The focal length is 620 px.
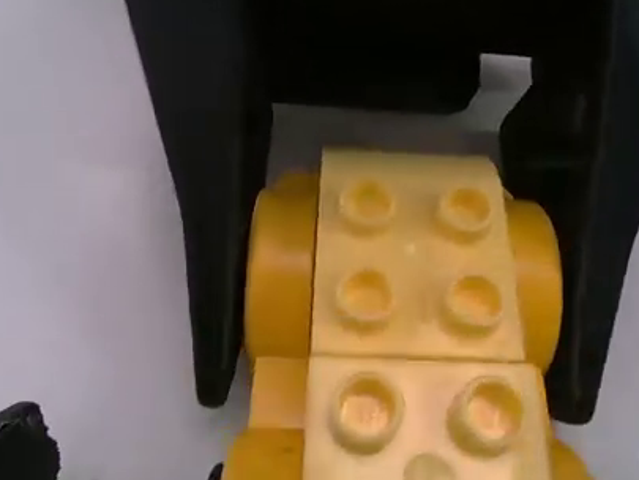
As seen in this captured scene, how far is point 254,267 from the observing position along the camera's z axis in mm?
103

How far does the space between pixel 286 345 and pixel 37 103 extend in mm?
116

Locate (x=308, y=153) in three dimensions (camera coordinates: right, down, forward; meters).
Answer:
(-0.003, -0.023, 0.165)

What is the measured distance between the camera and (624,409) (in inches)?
5.04

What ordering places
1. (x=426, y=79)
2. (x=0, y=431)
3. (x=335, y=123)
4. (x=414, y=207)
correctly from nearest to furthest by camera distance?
(x=0, y=431) < (x=414, y=207) < (x=426, y=79) < (x=335, y=123)

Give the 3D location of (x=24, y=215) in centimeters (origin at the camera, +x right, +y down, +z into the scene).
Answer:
(-7.3, -0.6, 15.5)

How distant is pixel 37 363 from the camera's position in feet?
0.441

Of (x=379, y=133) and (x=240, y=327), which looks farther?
(x=379, y=133)

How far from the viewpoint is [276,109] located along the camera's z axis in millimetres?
173

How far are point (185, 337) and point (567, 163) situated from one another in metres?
0.087

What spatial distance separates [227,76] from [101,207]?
0.071 m

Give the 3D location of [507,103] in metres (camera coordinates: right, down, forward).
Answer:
(0.054, -0.040, 0.175)

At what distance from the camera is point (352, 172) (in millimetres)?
108

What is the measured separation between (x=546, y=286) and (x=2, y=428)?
0.277ft

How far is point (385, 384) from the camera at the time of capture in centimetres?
8.4

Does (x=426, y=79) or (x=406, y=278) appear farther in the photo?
(x=426, y=79)

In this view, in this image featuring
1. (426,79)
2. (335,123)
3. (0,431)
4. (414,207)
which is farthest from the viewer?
(335,123)

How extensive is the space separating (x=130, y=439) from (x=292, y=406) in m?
0.044

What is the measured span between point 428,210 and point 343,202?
1.5 cm

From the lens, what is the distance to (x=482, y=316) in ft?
0.311

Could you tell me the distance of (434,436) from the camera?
8.1cm

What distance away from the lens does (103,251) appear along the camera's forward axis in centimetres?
14.9

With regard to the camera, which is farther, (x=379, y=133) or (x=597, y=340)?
(x=379, y=133)
